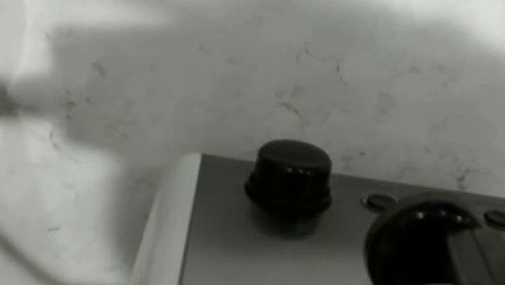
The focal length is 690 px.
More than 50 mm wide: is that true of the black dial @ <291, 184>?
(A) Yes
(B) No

B

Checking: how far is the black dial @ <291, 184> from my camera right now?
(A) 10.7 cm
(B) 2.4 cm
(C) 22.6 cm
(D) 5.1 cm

C

